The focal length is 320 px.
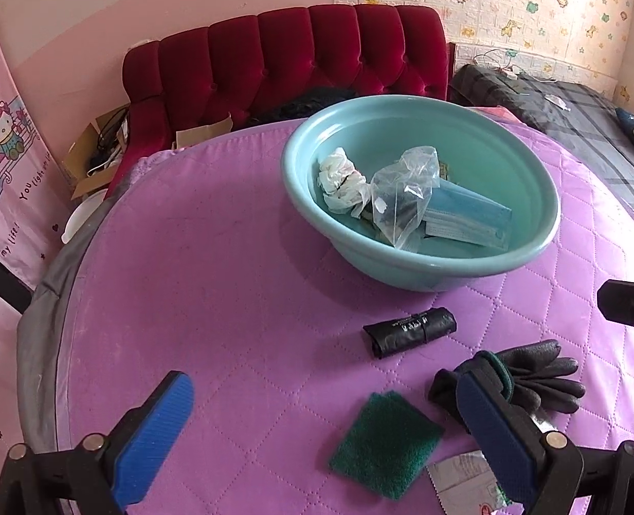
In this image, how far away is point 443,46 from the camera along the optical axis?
38.81 inches

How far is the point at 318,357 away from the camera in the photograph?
0.860 feet

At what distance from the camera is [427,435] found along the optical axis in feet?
0.671

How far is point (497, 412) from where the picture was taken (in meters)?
0.074

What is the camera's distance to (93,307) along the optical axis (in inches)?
11.75

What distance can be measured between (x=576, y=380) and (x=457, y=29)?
150.1 cm

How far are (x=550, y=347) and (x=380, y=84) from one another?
1.134 meters

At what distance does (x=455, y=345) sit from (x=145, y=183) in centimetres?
46.2

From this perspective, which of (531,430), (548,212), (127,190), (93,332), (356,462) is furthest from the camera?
(127,190)

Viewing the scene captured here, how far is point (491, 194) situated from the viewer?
333mm

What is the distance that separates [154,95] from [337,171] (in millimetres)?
1016

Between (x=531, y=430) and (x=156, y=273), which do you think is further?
(x=156, y=273)

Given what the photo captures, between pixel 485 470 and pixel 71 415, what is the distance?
38.0 cm

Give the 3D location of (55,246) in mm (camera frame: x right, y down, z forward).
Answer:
(-1136, -74, 1030)

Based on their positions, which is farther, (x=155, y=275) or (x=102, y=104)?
(x=102, y=104)

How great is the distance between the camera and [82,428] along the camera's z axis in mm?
215

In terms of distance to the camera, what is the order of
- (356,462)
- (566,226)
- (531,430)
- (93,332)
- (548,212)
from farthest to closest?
(566,226), (93,332), (548,212), (356,462), (531,430)

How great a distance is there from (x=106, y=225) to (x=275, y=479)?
0.387m

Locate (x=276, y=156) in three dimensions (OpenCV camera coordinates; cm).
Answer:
(-5.8, -14.7, 44.1)

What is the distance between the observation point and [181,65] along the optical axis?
2.970 feet

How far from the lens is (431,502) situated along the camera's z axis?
178 mm

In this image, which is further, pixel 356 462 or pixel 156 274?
pixel 156 274

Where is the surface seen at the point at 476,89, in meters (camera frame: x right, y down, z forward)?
(0.688, -0.753, 1.121)
